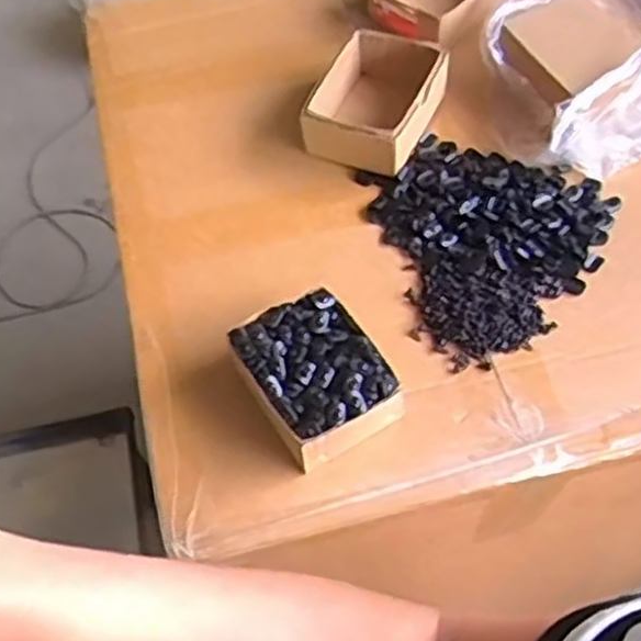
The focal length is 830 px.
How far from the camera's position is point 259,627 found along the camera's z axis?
0.317 m

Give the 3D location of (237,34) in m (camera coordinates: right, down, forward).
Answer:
(-0.090, -0.308, 0.914)

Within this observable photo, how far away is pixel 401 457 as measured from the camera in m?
0.661

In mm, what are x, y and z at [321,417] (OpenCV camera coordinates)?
(0, 75, 631)

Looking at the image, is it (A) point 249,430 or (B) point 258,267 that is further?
(B) point 258,267

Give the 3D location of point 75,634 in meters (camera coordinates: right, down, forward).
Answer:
(-0.087, 0.112, 0.287)

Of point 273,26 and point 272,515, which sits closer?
point 272,515

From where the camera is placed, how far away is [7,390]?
167.5cm

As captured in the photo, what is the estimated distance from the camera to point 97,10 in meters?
0.977

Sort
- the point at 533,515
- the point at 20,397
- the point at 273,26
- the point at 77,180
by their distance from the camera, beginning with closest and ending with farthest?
the point at 533,515, the point at 273,26, the point at 20,397, the point at 77,180

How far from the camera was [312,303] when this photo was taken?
27.14 inches

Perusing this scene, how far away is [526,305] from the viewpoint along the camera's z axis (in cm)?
74.2

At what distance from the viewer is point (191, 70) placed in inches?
35.18

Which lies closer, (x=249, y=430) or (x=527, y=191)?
(x=249, y=430)

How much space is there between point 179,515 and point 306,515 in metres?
0.101

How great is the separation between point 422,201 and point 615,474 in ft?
1.014

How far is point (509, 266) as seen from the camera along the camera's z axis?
763 mm

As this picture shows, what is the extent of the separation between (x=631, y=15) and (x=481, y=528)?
55.3 centimetres

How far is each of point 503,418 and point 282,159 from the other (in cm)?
35.6

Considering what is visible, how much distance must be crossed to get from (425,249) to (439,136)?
0.151m

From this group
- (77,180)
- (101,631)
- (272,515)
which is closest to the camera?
(101,631)

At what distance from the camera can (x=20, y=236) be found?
193.8 cm

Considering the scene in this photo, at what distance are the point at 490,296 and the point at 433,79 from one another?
24.5cm
